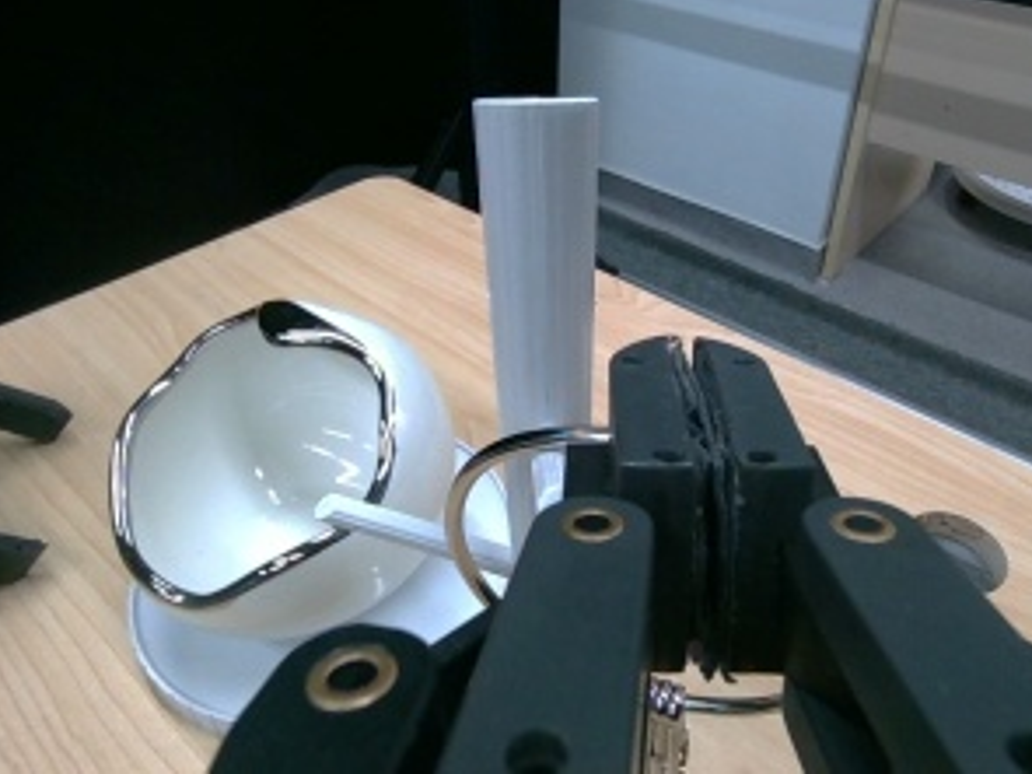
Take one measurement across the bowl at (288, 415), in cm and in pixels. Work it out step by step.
Actual size ≈ 12.1 cm
Edge pixels: (226, 630), (333, 311)
Apparent size = sqrt((333 - 226)^2 + (630 - 311)^2) = 336 px
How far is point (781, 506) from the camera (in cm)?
7.9
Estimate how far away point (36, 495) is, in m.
0.39
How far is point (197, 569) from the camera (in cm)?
30.5
